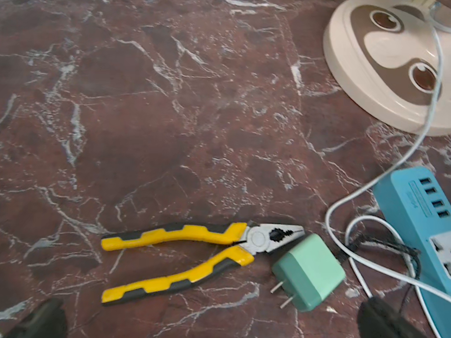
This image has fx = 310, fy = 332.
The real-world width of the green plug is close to 0.05 m.
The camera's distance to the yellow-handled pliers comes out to 0.27 m.
